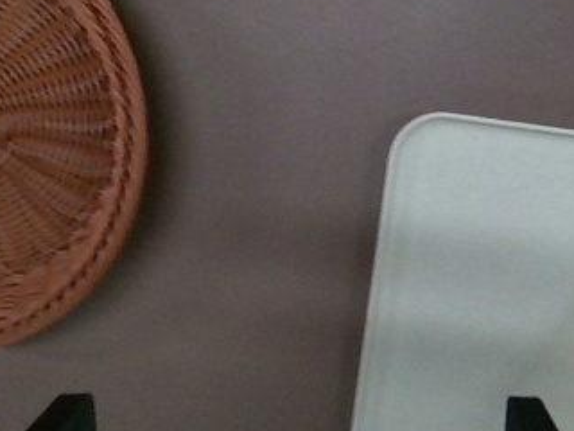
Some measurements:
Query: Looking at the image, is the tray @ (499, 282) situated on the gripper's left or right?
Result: Right.
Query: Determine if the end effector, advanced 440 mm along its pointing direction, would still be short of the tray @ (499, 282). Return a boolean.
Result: False
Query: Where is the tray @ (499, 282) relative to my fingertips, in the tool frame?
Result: 109 mm to the right; 66 mm down; 297 mm forward.
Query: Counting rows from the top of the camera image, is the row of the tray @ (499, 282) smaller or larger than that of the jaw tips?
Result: Smaller.
